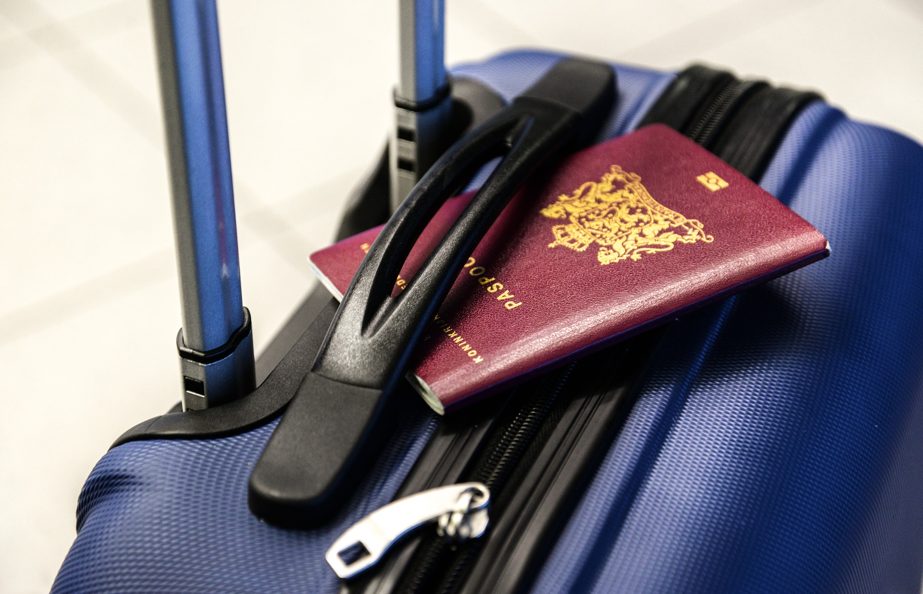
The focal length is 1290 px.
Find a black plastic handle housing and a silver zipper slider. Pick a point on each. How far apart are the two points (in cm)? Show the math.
Black plastic handle housing: pixel (400, 320), depth ≈ 33.6 cm
Silver zipper slider: pixel (407, 517), depth ≈ 31.3 cm
Difference across the image ≈ 4.7 cm
Depth difference = 33.6 − 31.3 = 2.3 cm
Straight-line distance = √(difference across the image² + depth difference²) = √(4.7² + 2.3²) = 5.2 cm
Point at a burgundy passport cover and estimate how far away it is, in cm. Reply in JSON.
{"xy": [591, 262], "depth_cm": 36.2}
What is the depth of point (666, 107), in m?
0.435
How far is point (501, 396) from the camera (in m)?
0.344
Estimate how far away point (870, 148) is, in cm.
42.7
